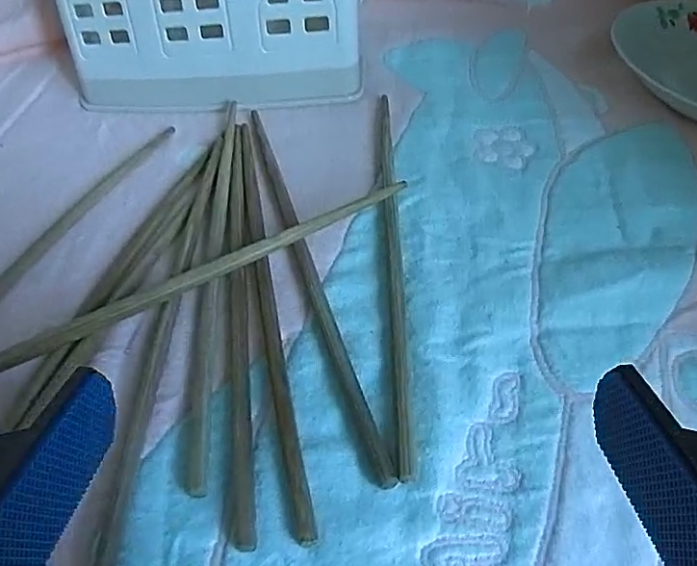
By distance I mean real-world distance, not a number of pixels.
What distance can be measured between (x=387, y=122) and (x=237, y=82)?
95 mm

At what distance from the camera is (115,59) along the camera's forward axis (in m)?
0.330

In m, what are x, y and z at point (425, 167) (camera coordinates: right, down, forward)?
(0.040, -0.060, 0.304)

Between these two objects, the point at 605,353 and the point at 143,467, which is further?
the point at 605,353

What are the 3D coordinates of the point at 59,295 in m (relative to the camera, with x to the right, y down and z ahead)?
(-0.134, 0.009, 0.253)

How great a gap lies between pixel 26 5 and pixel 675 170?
0.497 m

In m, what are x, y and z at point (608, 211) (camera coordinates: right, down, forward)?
(0.130, -0.033, 0.274)

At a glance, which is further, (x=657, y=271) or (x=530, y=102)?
(x=530, y=102)

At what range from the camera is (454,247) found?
10.40 inches

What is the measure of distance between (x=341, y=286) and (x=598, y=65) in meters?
0.262

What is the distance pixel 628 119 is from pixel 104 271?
0.311 m

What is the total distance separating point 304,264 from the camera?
256mm

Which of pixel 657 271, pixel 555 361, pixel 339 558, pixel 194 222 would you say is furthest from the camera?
pixel 194 222

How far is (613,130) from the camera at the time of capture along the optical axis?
1.055 ft

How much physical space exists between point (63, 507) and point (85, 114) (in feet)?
1.094

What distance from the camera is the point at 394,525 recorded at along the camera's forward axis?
18.4 centimetres

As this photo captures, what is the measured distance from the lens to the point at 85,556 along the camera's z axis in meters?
0.174

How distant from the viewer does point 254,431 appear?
20.9cm

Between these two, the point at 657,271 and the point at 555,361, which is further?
the point at 657,271

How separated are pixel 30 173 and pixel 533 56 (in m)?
0.348

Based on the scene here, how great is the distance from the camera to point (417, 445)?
7.93 inches

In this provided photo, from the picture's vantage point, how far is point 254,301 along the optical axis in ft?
0.815

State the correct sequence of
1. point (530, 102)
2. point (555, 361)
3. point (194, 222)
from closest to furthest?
point (555, 361)
point (194, 222)
point (530, 102)
